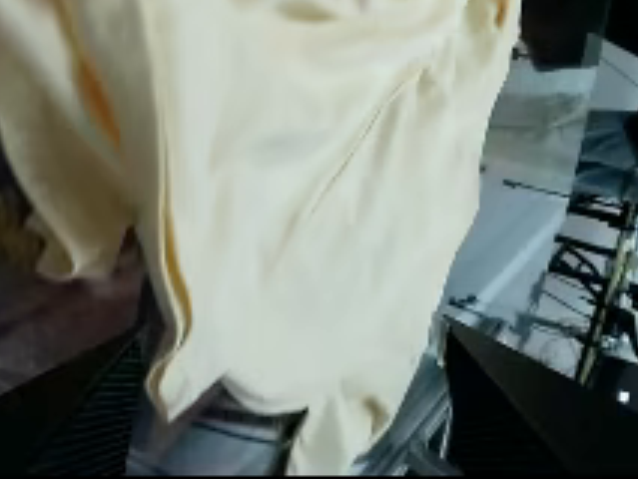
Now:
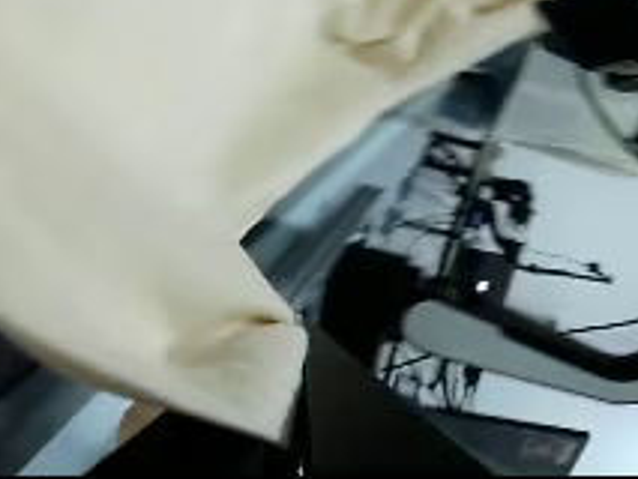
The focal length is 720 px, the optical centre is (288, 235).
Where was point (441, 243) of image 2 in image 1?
[578, 348]
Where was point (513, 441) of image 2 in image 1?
out of view
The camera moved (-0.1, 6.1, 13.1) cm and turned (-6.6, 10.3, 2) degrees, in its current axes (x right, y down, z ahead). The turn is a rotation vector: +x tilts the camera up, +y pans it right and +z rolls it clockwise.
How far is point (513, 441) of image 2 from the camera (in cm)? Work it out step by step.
In image 1: out of view, so can't triangulate
Depth by eye ≈ 141.3 cm
